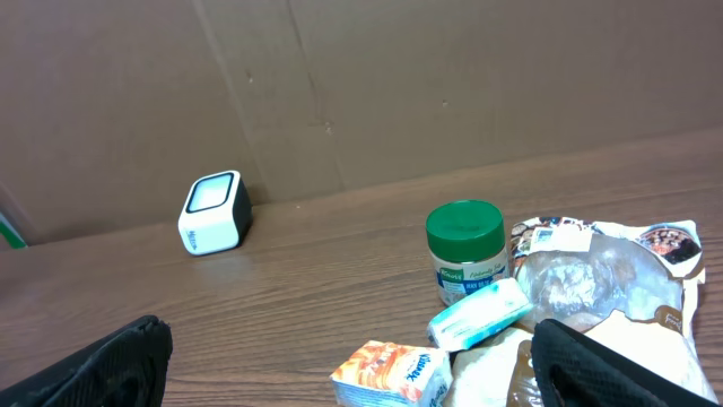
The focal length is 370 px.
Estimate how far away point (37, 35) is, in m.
0.623
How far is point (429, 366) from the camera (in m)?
0.240
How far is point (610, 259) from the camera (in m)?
0.299
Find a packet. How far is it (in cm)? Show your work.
Pixel: (392, 374)
Endpoints: (332, 373), (450, 373)
Size in pixels = 450 − 332 = 118 px
Actual size ≈ 8.4 cm
Depth = focal length × actual size / size in pixels = 370 × 8.4 / 118 = 26.3 cm
